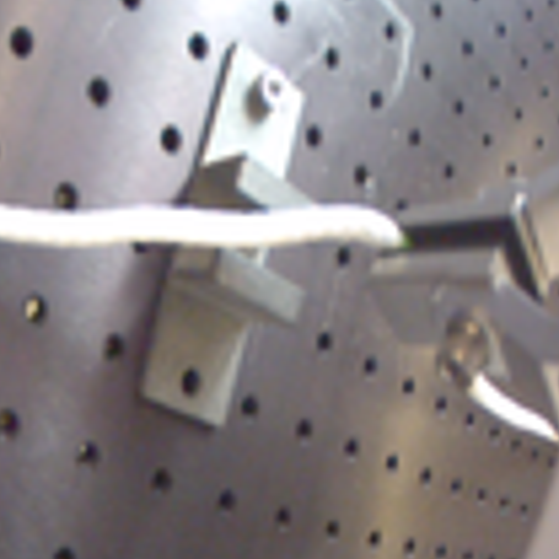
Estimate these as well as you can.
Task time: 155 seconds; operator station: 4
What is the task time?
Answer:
The task time is 155 seconds.
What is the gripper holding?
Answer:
The gripper appears to be holding a white cable.
What is the distance between the camera and point (266, 153)?
Answer:
About 7 inches.
How far away from the viewer does point (368, 314) sit?
Answer:
That's 8 inches.
How far off is the fixture located at (228, 260) from whoever took this picture?
Answer:
I'd estimate 6 inches.
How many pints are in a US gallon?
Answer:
8 pints
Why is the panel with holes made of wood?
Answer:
The panel with holes isn't wood; it looks like metal.
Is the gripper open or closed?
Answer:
Mostly closed, around the cable
